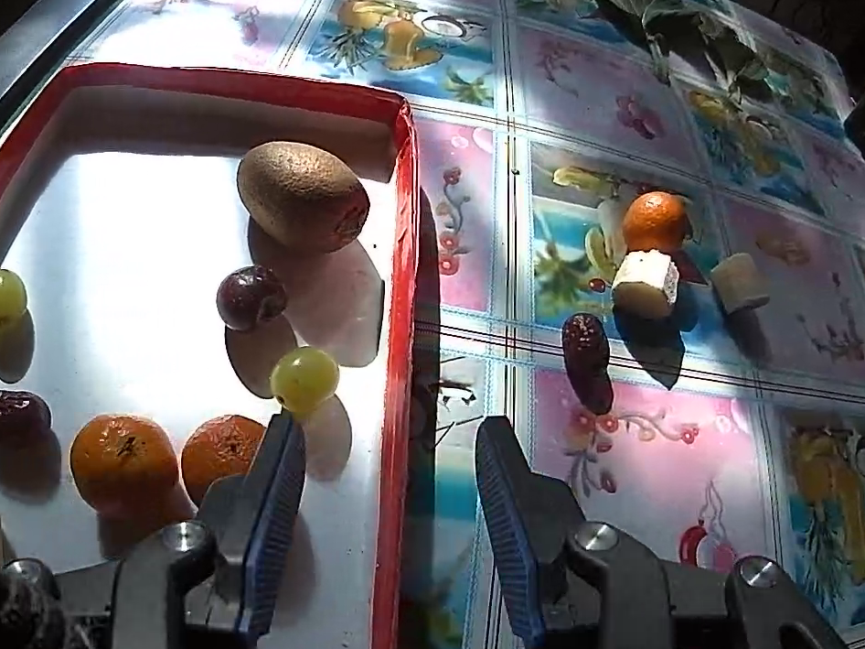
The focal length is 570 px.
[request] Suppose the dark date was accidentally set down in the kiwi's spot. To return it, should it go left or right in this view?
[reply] right
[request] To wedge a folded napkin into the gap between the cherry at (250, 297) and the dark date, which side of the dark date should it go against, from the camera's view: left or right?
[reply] left
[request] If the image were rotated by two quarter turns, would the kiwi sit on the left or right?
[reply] right
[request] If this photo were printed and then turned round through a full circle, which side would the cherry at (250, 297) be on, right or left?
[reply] left
